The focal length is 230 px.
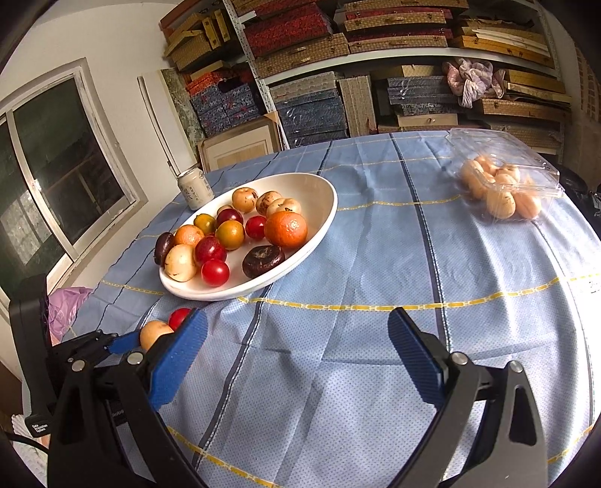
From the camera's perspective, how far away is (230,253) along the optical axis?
0.29 metres

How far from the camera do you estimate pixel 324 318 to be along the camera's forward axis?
0.617 feet

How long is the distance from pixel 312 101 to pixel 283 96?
0.18 meters

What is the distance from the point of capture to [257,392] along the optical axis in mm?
150

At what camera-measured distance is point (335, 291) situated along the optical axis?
20.6 cm

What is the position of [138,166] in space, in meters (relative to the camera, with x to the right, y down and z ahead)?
(-0.989, -0.499, 1.129)

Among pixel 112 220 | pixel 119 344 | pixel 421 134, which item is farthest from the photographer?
pixel 112 220

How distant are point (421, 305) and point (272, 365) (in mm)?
131

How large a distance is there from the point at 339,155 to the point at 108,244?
122.3 centimetres

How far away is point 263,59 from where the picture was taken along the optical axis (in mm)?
976

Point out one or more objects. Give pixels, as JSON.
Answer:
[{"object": "clear plastic box", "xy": [525, 158]}]

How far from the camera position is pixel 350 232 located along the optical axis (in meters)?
0.26

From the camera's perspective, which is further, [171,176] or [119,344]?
[171,176]

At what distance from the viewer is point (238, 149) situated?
4.435ft

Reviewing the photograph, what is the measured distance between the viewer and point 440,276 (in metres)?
0.18

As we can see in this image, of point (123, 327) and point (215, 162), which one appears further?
point (215, 162)

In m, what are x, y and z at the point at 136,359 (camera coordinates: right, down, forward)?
(-0.059, 0.041, 0.062)

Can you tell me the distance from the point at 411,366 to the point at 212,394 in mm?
161
